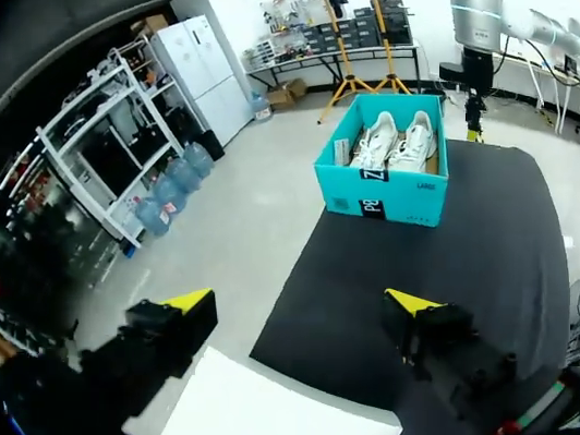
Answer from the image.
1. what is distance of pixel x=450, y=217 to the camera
455 mm
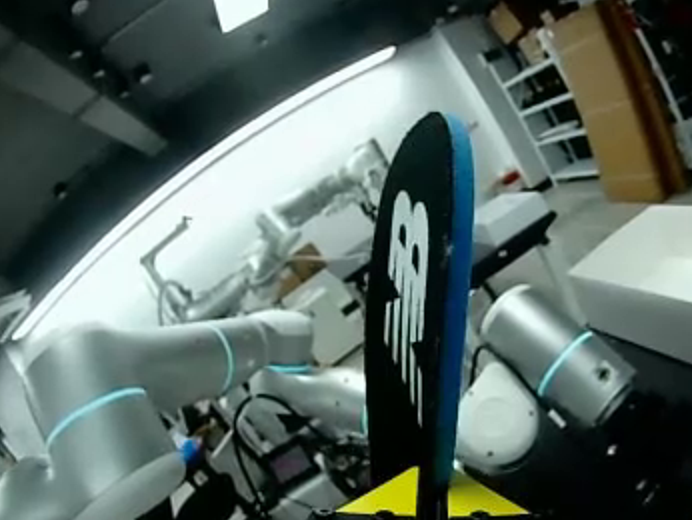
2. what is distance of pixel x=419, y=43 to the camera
4735 mm
